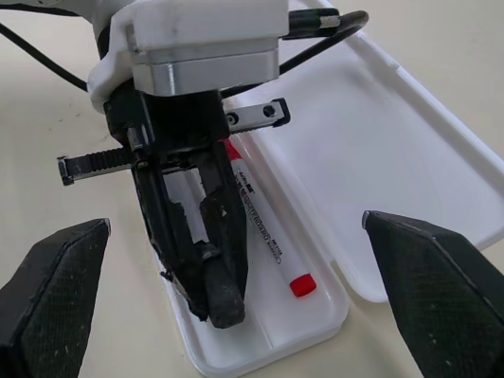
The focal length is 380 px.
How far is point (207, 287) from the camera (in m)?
0.150
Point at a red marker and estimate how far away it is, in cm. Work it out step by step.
Pixel: (292, 268)
Edges: (253, 224), (273, 213)
Apparent size = √((273 − 253)² + (224 − 213)²) = 23 px
Real size ≈ 1.3 cm
Depth = focal length × real size / apparent size = 380 × 1.3 / 23 = 21.5 cm
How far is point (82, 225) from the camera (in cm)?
9.2
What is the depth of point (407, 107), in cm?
21.7
